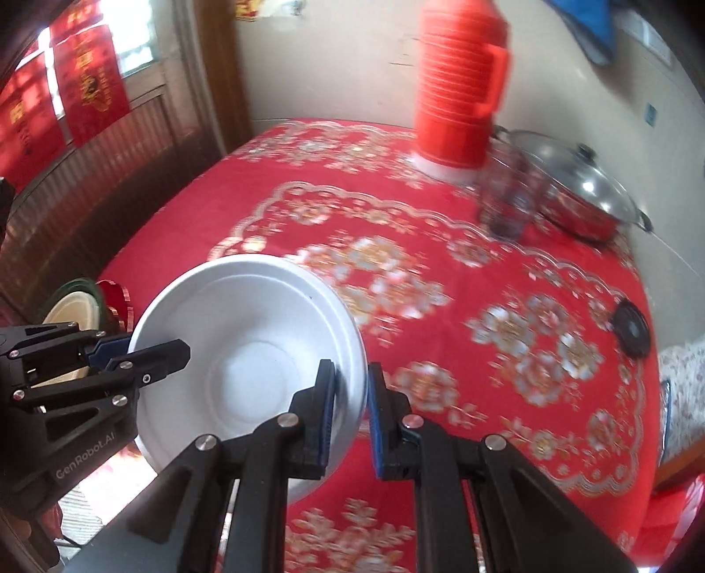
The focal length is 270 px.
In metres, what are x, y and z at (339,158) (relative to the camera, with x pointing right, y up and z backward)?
(-0.016, 0.242, -0.426)

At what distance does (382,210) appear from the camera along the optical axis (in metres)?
0.335

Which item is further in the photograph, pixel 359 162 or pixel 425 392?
pixel 359 162

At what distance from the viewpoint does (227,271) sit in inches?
5.80

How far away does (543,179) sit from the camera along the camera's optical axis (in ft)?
0.708

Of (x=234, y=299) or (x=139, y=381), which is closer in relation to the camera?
(x=139, y=381)

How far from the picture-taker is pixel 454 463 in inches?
2.28

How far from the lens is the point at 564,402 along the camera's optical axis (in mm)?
181

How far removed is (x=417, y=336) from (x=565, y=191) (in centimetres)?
28.4

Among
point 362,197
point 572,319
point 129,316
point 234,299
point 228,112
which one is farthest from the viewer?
point 228,112

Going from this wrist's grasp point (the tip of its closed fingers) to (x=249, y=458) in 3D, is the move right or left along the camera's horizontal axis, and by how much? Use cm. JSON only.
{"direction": "left", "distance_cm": 2.7}

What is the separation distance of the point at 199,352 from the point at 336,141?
0.481 meters

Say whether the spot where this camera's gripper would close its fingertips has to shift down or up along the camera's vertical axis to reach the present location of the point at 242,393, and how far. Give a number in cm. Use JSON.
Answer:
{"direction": "down", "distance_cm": 2.2}

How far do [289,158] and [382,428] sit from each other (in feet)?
1.593

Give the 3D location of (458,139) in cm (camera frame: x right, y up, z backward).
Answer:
(15.5, 22.6, -31.5)

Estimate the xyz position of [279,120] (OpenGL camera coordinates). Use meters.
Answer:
(-0.198, 0.504, -0.631)

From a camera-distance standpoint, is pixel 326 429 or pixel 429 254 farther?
pixel 429 254

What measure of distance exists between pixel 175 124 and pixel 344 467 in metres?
0.794

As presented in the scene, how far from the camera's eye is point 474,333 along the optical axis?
23.0 centimetres

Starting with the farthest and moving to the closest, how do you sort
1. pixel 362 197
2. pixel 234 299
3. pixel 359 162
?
1. pixel 359 162
2. pixel 362 197
3. pixel 234 299

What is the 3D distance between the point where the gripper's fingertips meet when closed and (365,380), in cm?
1.9

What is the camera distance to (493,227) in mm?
299

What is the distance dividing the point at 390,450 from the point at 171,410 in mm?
127

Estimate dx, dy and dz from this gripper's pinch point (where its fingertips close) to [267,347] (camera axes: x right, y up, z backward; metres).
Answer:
(-0.052, 0.006, -0.033)

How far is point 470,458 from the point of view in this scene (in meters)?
0.064

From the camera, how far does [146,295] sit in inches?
10.79

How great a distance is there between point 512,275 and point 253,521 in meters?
0.315
